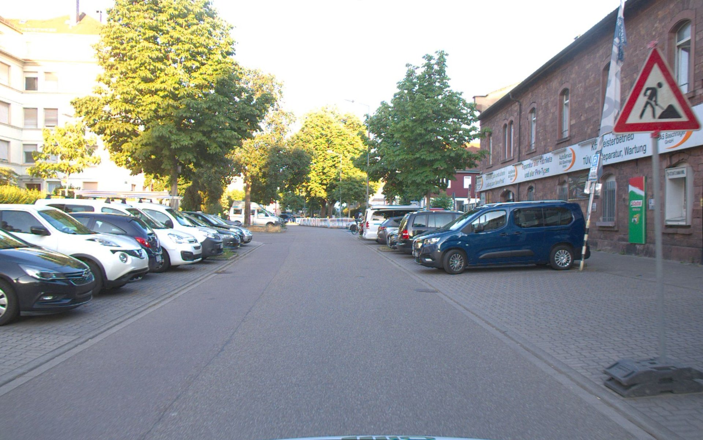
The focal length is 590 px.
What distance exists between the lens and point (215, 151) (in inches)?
799

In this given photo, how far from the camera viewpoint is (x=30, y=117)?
51499mm

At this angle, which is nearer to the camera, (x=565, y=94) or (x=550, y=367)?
(x=550, y=367)

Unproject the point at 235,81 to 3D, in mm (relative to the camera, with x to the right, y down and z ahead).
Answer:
(-4295, -4525, 20832)

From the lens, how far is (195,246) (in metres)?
15.9

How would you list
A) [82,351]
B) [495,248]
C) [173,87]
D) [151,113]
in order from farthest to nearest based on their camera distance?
1. [151,113]
2. [173,87]
3. [495,248]
4. [82,351]

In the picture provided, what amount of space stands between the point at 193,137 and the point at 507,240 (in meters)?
10.7

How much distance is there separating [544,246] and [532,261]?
1.64ft

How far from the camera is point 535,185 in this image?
95.6 ft

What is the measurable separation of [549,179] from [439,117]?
6.01 metres

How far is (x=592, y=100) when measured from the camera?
22589mm

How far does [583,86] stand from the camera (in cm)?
2351

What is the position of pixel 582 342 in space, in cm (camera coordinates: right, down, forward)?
(283, 151, 743)

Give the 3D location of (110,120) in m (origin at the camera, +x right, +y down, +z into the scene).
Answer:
(-8.14, -3.00, 19.53)

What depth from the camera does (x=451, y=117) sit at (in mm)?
25972

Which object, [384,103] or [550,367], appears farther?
[384,103]

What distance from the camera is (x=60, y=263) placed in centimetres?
870

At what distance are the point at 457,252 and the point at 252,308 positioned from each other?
748 centimetres

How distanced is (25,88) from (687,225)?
53030 millimetres

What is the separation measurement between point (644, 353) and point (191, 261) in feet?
38.3

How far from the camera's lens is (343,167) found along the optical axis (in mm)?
70333

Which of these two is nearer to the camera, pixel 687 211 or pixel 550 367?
pixel 550 367

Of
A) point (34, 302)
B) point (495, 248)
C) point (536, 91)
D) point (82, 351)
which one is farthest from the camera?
point (536, 91)
